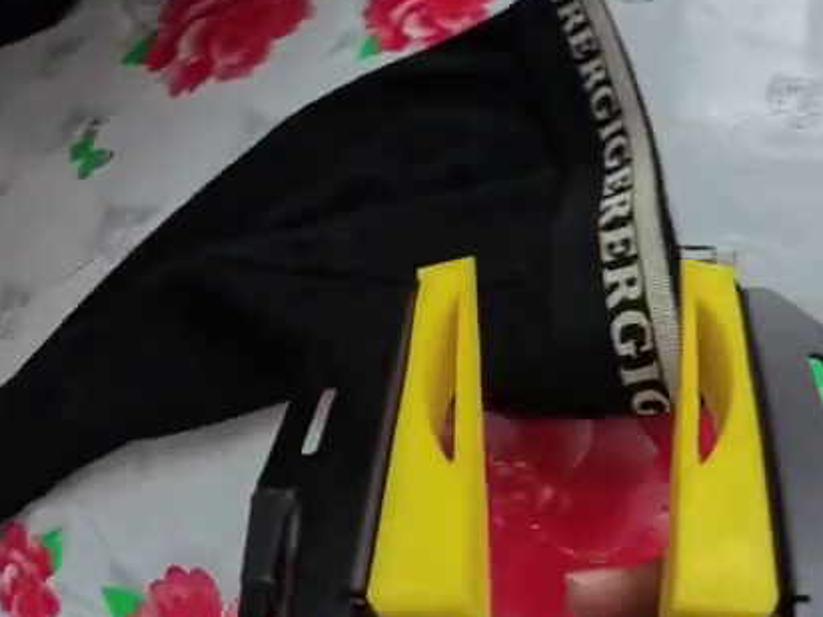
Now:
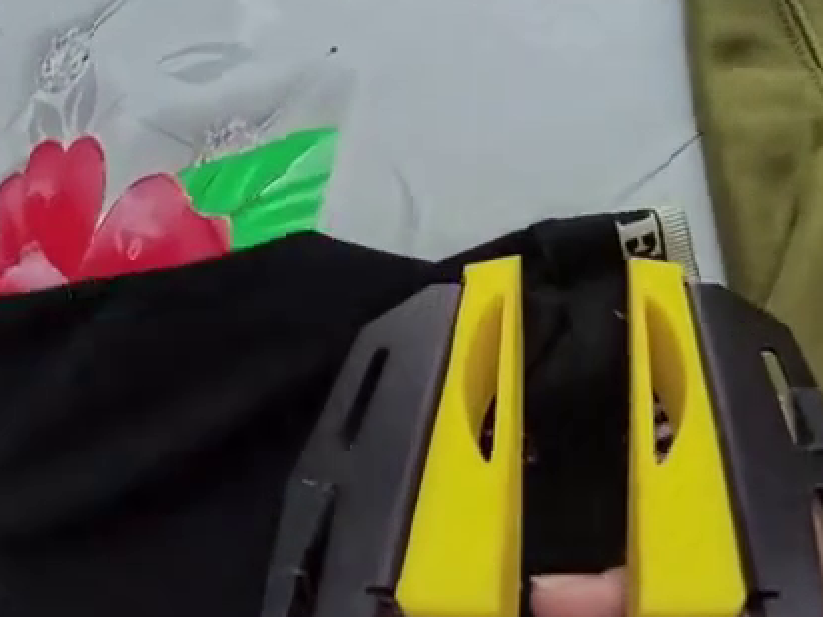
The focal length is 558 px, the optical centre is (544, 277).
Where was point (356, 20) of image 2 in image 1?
out of view
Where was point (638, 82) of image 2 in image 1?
out of view
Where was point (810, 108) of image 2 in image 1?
out of view
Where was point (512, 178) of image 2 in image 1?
out of view
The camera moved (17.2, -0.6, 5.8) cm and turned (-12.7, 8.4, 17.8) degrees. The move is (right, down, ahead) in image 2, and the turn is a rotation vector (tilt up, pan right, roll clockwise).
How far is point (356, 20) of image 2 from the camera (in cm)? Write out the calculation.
Same point in image 1: out of view, so can't triangulate
Depth ≈ 17.4 cm
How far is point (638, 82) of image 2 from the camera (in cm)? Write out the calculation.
Same point in image 1: out of view, so can't triangulate
Depth ≈ 17.3 cm
